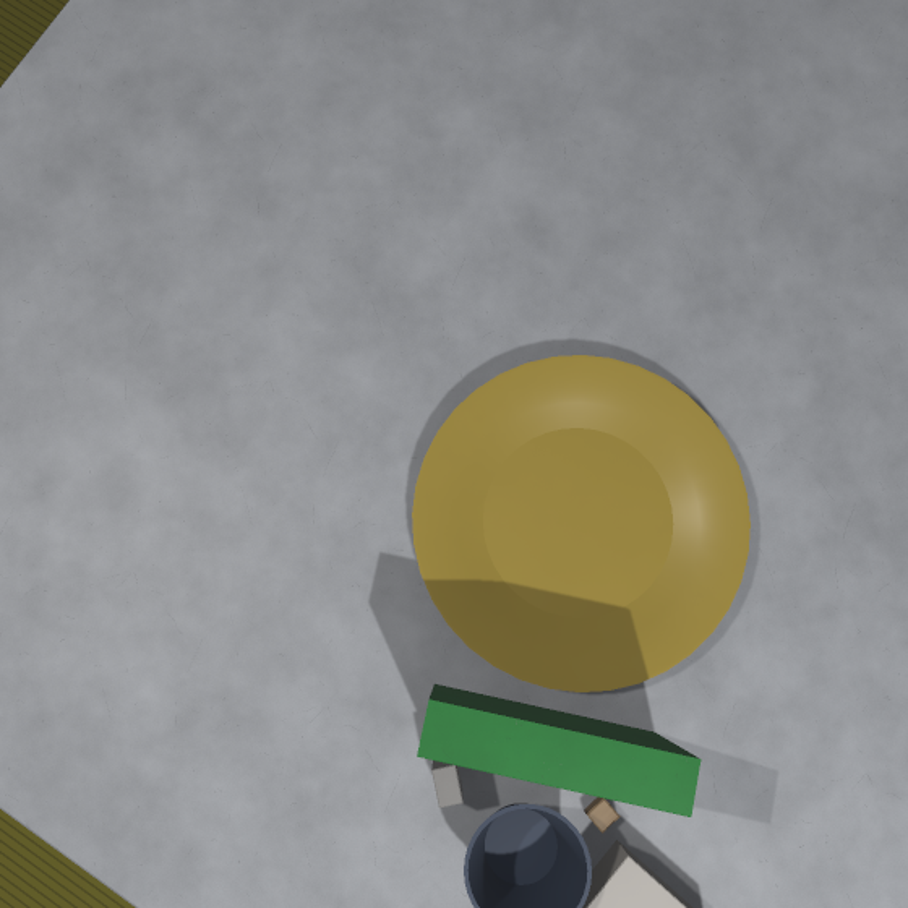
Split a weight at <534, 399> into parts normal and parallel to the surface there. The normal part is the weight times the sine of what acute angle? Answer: around 68°
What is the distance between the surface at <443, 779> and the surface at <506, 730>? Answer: around 4.1 in
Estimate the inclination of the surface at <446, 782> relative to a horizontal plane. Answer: around 0°
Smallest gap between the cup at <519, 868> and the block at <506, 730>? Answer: around 0.9 in
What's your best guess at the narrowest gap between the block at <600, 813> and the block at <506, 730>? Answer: around 0.7 in
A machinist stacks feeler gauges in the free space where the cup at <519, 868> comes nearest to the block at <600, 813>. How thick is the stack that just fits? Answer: around 0.8 in
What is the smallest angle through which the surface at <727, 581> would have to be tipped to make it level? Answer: around 22°
